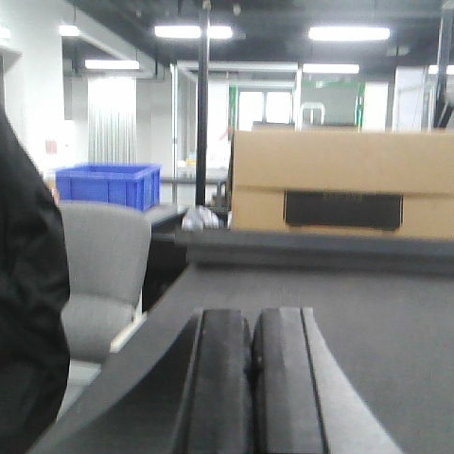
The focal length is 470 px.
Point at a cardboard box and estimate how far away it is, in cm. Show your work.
Pixel: (392, 180)
Edge pixels: (343, 234), (346, 131)
Apparent span = sqrt((346 - 343)**2 + (234 - 131)**2) = 103 px
Real span ~ 21.1 cm
Distance from the camera = focal length * real span / apparent span = 470 * 21.1 / 103 = 96.3 cm
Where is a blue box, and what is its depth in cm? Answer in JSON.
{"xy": [129, 184], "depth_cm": 149.8}
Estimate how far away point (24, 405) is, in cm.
66.3
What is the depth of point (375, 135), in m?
0.944
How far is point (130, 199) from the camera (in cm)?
150.3
